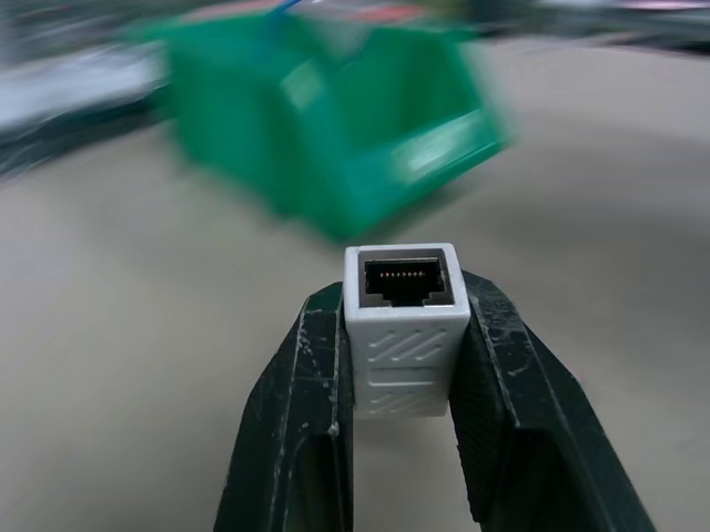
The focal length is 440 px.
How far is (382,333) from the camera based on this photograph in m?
0.075

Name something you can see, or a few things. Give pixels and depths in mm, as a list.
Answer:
- white coupler (403, 327): 74 mm

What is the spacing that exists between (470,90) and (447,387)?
193mm

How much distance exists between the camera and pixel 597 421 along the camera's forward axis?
59 millimetres

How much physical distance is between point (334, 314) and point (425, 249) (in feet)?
0.067

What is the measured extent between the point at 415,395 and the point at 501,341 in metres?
0.024

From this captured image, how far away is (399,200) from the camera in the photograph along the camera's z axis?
18.8 centimetres

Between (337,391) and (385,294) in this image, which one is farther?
(385,294)

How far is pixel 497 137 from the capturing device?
0.741 feet

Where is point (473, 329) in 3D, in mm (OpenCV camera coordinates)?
(19, 10, 72)

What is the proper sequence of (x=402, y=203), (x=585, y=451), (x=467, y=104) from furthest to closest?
1. (x=467, y=104)
2. (x=402, y=203)
3. (x=585, y=451)

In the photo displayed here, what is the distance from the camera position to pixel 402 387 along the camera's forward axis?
84 mm

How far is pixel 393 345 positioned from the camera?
0.252 ft

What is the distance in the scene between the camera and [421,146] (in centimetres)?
19.7

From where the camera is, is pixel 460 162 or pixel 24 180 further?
pixel 24 180

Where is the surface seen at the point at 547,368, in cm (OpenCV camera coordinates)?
(2.8, 1.5, 6.4)

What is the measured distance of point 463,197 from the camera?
22.4 centimetres

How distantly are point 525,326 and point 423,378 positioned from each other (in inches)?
0.86
